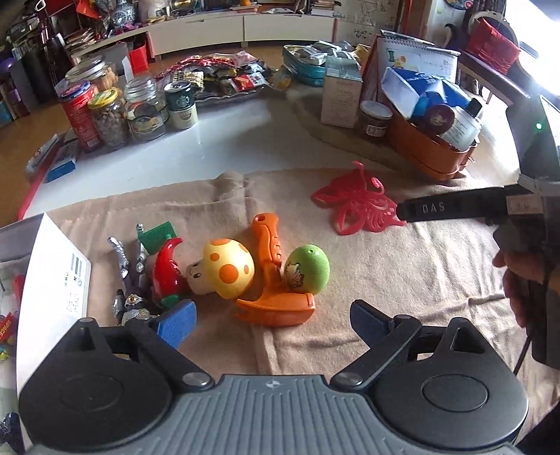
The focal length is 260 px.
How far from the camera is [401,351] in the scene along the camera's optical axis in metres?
0.07

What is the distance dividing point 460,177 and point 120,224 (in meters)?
0.56

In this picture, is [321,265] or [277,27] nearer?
[321,265]

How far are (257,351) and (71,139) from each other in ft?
2.11

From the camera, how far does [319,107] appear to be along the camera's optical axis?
1.482ft

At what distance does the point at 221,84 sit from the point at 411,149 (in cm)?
41.2

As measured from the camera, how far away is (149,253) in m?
0.31

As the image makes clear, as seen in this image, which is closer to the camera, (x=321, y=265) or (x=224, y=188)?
(x=321, y=265)

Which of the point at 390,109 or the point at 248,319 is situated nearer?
the point at 248,319

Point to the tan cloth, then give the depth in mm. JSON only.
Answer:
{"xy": [402, 273], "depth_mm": 303}

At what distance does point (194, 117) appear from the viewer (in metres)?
0.46

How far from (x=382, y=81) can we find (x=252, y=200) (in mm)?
323

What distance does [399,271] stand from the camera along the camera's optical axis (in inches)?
11.97

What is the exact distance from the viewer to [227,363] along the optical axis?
0.799 ft

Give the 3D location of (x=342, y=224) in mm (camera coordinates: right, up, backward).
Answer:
(90, 25, -335)

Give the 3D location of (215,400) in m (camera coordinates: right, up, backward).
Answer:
(-0.014, -0.038, -0.053)

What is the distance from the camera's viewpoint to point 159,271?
26.3 centimetres

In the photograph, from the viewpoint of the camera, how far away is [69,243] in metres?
0.25

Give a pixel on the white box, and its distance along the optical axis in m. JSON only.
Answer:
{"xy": [52, 273], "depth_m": 0.203}
